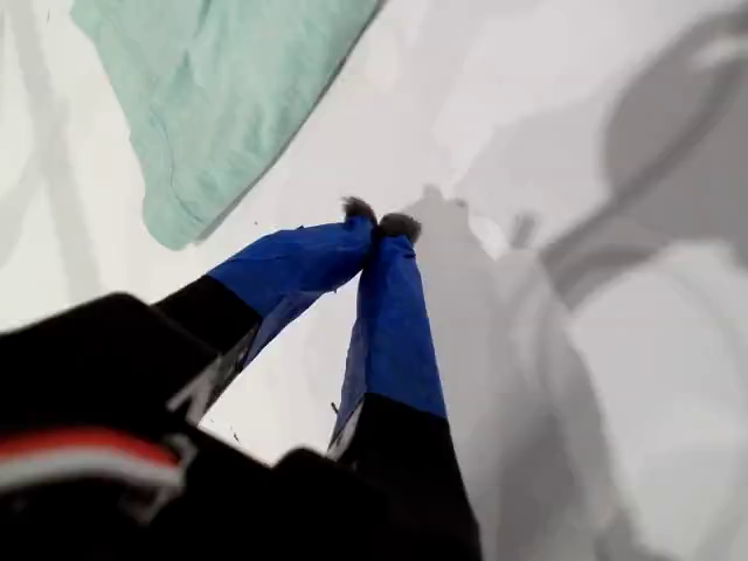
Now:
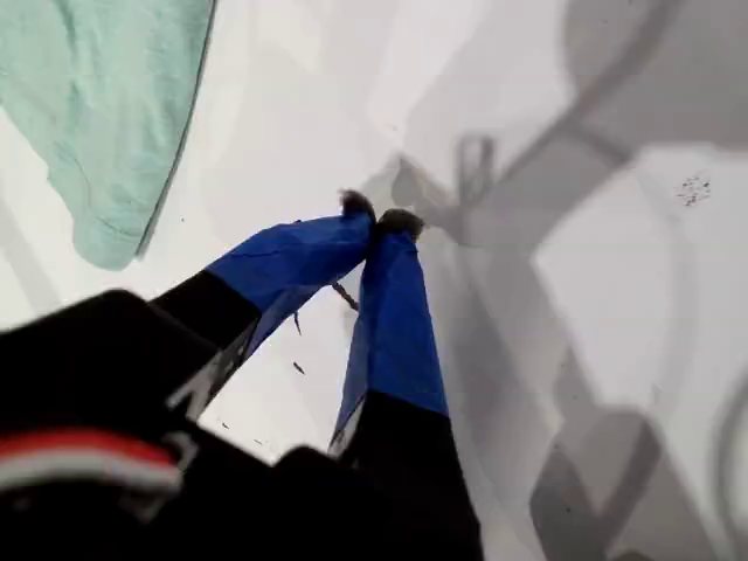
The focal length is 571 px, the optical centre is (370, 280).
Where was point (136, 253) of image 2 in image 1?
[198, 237]
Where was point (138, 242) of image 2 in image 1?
[203, 229]
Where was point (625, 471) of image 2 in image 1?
out of view
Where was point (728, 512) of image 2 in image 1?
out of view
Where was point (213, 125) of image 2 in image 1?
[323, 146]
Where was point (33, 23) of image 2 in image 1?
out of view
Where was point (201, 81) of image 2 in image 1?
[324, 99]
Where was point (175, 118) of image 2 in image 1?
[286, 126]
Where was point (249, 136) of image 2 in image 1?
[359, 169]
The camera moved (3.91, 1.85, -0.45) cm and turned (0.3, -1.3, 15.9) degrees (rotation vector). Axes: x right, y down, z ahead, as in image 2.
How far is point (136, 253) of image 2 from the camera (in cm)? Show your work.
Same point in image 1: (198, 237)
Lens distortion: small
Without the rotation = (198, 237) rotated by (-0.3, 1.3, -15.9) degrees = (207, 287)
Disparity in x = 207 - 136 = 71 px
Pixels from centre = 207 - 370 = -163 px
Depth = (focal length × move right - pixels from centre × move ahead) / disparity = (571 × 3.91 - (-163) × (-0.45)) / 71 = (2232.61 - 73.35) / 71 = 2159.26 / 71 = 30.4 cm
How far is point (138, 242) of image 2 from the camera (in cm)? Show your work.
Same point in image 1: (203, 229)
Lens distortion: small
Without the rotation = (203, 229) rotated by (-0.3, 1.3, -15.9) degrees = (210, 278)
Disparity in x = 210 - 138 = 72 px
Pixels from centre = 210 - 370 = -160 px
Depth = (focal length × move right - pixels from centre × move ahead) / disparity = (571 × 3.91 - (-160) × (-0.45)) / 72 = (2232.61 - 72) / 72 = 2160.61 / 72 = 30.0 cm
